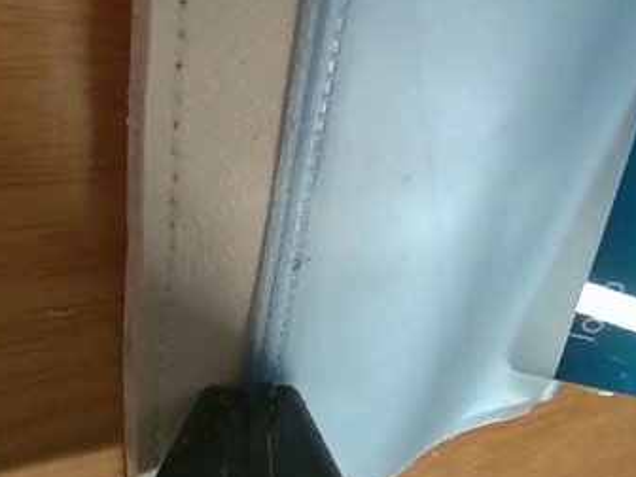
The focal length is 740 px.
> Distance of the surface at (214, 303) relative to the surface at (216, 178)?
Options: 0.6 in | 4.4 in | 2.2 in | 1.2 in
0.6 in
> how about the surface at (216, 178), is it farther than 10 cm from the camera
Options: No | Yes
No
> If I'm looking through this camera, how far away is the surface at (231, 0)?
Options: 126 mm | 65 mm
65 mm
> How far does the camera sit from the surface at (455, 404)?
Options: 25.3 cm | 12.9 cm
12.9 cm
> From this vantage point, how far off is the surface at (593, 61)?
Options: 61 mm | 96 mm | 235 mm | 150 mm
96 mm
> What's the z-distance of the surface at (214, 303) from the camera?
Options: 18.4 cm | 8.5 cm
8.5 cm
